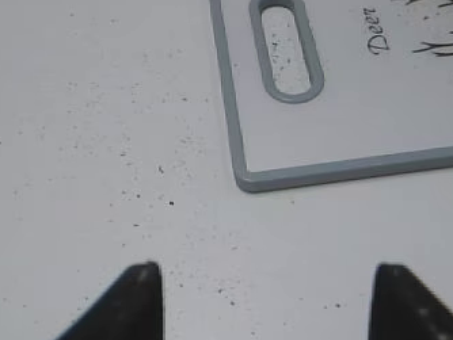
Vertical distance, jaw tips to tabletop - 212 millimeters
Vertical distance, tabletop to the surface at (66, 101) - 0 millimeters
